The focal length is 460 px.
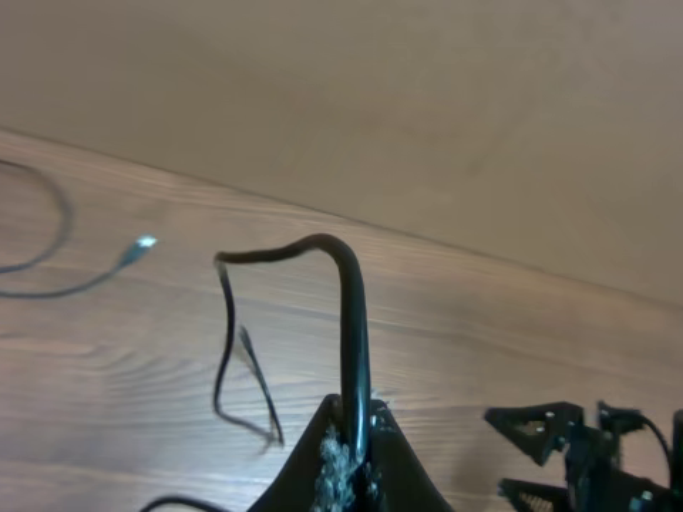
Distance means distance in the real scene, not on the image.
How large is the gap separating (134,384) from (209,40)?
37.9cm

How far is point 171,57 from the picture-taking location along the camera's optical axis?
0.500m

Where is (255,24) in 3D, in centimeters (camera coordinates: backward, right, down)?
(-46.0, -8.5, -22.9)

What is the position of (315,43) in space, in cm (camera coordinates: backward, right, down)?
(-47.4, -2.6, -21.8)

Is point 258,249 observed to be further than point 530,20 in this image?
Yes

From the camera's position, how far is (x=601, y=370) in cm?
77.9

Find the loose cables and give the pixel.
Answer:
(63, 221)

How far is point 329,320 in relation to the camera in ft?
2.108

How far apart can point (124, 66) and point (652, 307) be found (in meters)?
1.002

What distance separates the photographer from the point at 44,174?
596 millimetres

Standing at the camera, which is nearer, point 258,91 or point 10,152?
point 258,91

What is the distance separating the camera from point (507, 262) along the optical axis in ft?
2.675

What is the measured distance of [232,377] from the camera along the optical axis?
56.2 cm

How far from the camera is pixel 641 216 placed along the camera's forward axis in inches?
26.68

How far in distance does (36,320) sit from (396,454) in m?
0.567

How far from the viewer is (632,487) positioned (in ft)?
1.227

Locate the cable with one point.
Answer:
(359, 342)

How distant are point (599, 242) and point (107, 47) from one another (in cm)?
74.5

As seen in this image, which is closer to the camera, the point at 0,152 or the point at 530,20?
the point at 530,20
